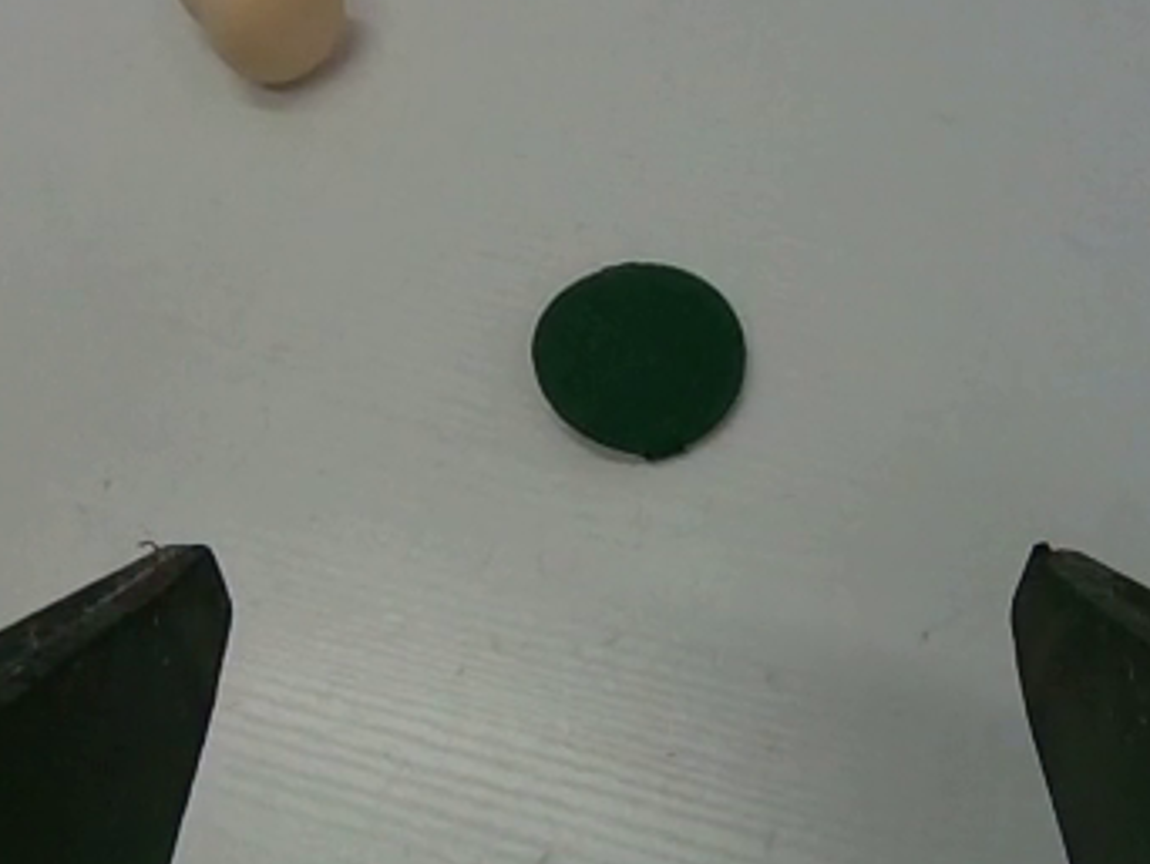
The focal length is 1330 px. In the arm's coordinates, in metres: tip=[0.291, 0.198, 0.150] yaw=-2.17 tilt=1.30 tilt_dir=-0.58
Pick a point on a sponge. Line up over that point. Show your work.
Sponge: pixel (260, 1)
Going straight down, the gripper lands at: (668, 790)
Gap right in the picture ≈ -0.103 m
Gap up in the picture ≈ 0.197 m
Picture right, in the arm's axes = (cos(yaw), sin(yaw)) = (cos(-2.17), sin(-2.17)) = (-0.564, -0.826)
Picture up, in the arm's axes = (-sin(yaw), cos(yaw)) = (0.826, -0.564)
Move = gap right · picture right + gap up · picture up = -0.103 · (-0.564, -0.826) + 0.197 · (0.826, -0.564) = (0.221, -0.026) m
Target = tip + move = (0.291, 0.198) + (0.221, -0.026) = (0.512, 0.172) m
Distance to move = √(0.221² + (-0.026)²) = 0.223 m
Lined up before moving (within 0.02 m)? 0.223 ≥ 0.02, so no
